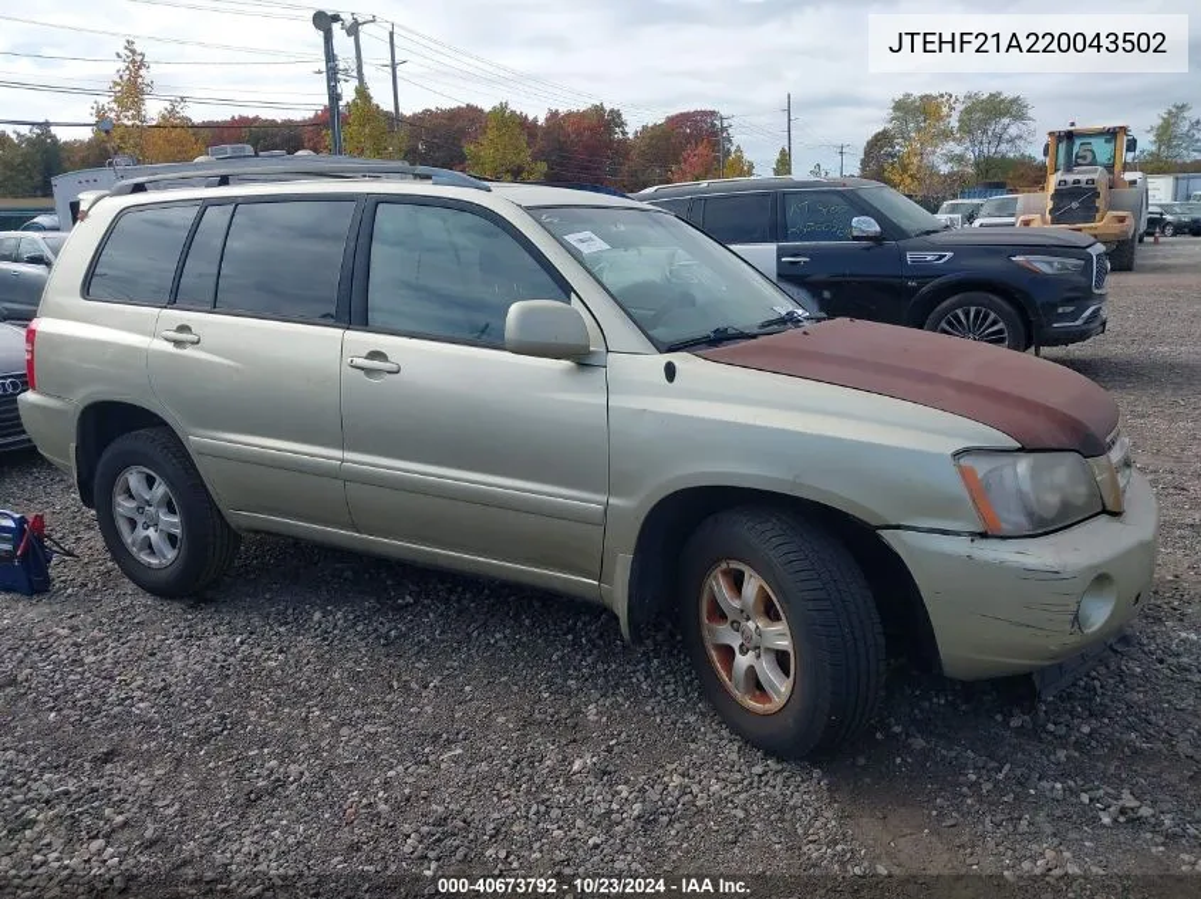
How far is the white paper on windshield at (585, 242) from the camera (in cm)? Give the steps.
Endpoints: (564, 236), (611, 247)
True size ≈ 17.3 cm
Size in the image = √((611 - 564)² + (247 - 236)²) = 48 px
Focal length ≈ 1030 px
Depth = focal length · true size / size in the image = 1030 · 17.3 / 48 = 371.2 cm
